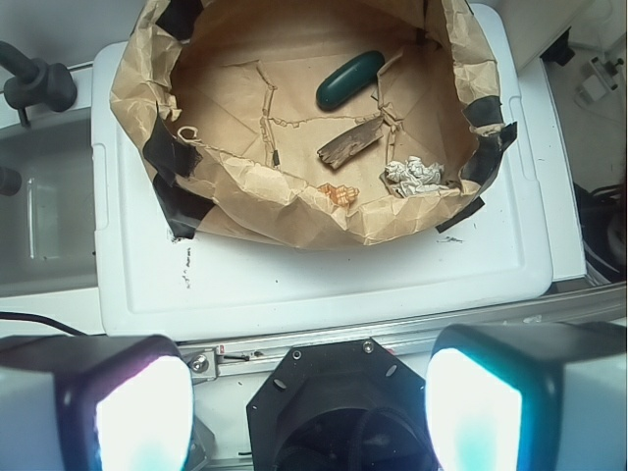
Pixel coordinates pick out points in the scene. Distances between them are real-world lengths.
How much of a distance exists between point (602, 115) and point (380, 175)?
0.267 metres

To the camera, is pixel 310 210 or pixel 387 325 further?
pixel 387 325

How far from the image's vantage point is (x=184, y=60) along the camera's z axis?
0.296 m

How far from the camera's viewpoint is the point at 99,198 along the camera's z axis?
0.291 meters

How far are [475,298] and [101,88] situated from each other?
40.5cm

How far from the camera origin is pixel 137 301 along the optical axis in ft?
0.928

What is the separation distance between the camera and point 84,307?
28.8cm

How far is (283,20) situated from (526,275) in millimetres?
325

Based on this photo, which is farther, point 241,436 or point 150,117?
point 241,436

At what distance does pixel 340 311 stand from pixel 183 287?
0.462 ft

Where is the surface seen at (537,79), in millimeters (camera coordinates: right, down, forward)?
(242, -163, 305)

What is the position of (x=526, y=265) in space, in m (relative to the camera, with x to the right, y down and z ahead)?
(0.211, 0.023, 0.288)

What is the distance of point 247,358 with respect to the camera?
10.97 inches

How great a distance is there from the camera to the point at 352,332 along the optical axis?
0.281 metres

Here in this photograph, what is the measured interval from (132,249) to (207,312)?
0.088m

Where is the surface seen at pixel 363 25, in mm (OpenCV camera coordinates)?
(60, -199, 289)

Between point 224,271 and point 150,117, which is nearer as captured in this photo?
point 150,117

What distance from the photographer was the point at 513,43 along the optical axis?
29.9cm

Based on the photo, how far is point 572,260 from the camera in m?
0.290

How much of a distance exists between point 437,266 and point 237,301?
0.180m

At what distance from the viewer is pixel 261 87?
0.301m
